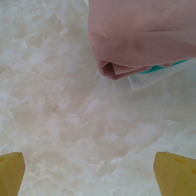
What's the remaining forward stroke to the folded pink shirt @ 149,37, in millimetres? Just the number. 77
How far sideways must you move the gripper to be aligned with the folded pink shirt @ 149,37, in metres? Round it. right 0.05
